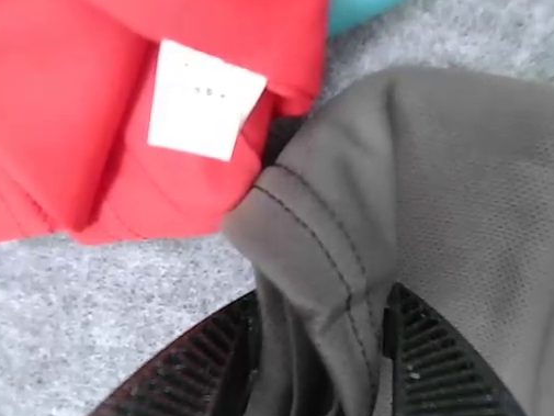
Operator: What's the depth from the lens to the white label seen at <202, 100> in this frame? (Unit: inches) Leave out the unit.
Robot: 3.3
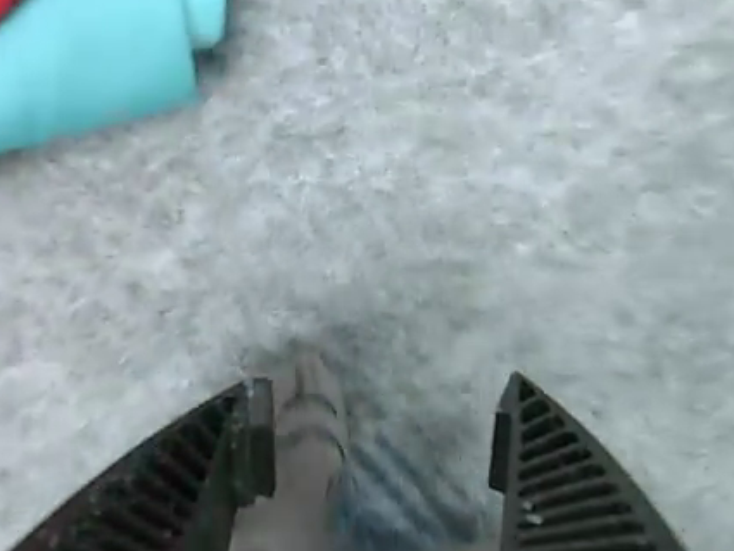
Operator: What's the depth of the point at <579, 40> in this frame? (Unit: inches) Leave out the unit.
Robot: 5.2
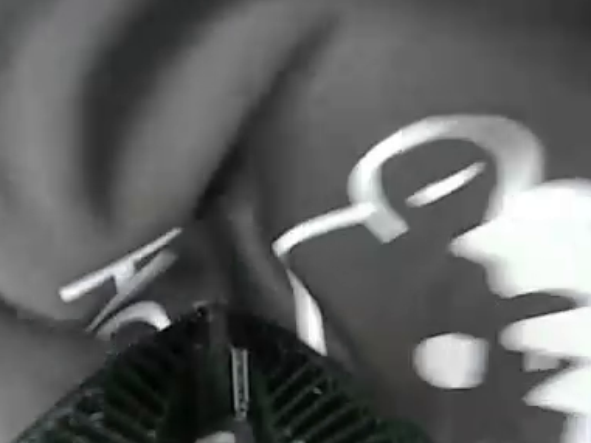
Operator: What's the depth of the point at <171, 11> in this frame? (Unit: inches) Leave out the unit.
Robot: 4.7
